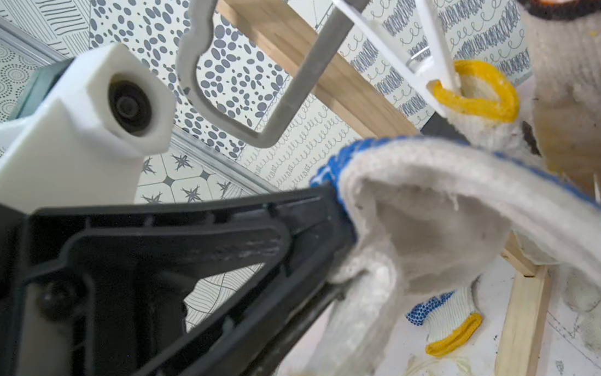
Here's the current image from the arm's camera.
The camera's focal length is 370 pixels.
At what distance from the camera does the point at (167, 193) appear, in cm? About 84.4cm.
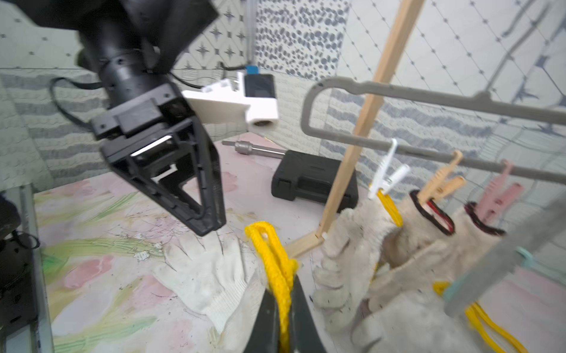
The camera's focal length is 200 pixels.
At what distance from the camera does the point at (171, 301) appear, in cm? About 32.7cm.
